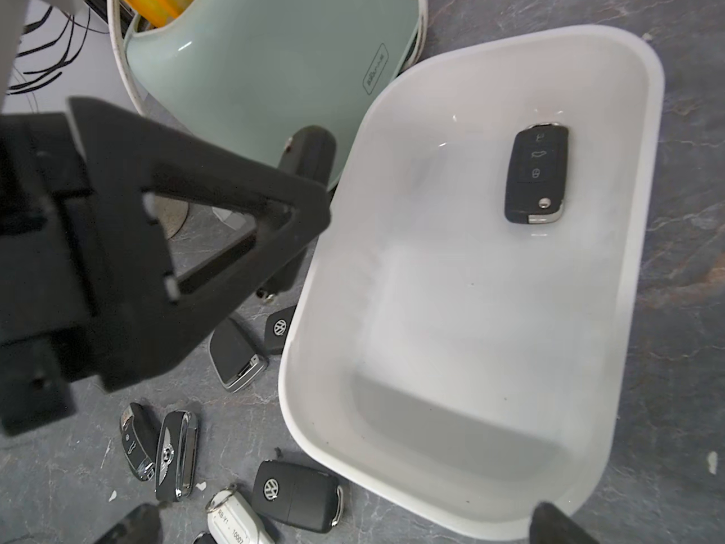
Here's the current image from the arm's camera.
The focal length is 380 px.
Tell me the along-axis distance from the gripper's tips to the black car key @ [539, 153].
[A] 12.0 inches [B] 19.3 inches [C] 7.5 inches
C
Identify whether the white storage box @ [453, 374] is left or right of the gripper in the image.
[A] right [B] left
A
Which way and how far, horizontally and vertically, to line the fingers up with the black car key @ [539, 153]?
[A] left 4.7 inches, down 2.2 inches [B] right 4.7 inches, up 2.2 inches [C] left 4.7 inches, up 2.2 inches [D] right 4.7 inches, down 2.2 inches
B
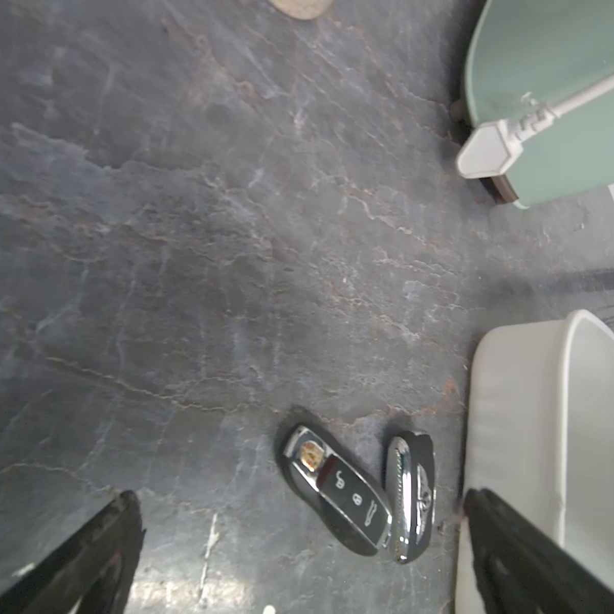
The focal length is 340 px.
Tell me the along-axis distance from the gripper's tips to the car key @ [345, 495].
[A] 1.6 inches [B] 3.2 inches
A
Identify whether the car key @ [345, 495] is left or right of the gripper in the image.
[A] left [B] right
B
